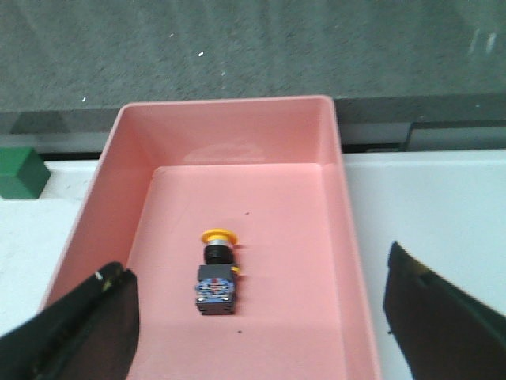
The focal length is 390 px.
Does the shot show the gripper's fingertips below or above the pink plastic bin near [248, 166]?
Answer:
below
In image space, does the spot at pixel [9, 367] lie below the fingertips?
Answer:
yes
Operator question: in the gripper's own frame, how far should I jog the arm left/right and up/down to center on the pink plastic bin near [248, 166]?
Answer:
left by 0.8 centimetres; down by 8.8 centimetres
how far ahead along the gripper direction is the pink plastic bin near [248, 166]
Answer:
~37.8 centimetres
